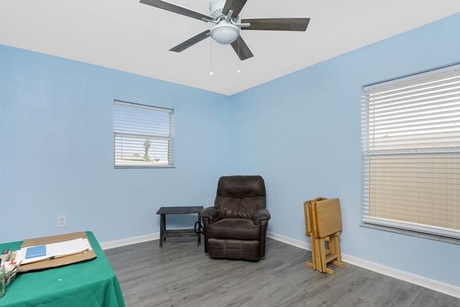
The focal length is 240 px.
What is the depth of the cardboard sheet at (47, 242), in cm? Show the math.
Endpoints: (18, 267), (96, 255)
Actual size ≈ 38.1 cm
Size in pixels = sqrt((96 - 18)^2 + (267 - 255)^2) = 79 px
Depth = focal length * actual size / size in pixels = 240 * 38.1 / 79 = 115.7 cm
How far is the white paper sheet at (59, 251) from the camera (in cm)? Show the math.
Endpoints: (18, 257), (89, 242)
Actual size ≈ 38.2 cm
Size in pixels = sqrt((89 - 18)^2 + (257 - 242)^2) = 73 px
Depth = focal length * actual size / size in pixels = 240 * 38.2 / 73 = 125.6 cm
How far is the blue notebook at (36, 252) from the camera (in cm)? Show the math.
Endpoints: (24, 253), (46, 250)
Actual size ≈ 11.1 cm
Size in pixels = sqrt((46 - 24)^2 + (253 - 250)^2) = 22 px
Depth = focal length * actual size / size in pixels = 240 * 11.1 / 22 = 121.1 cm
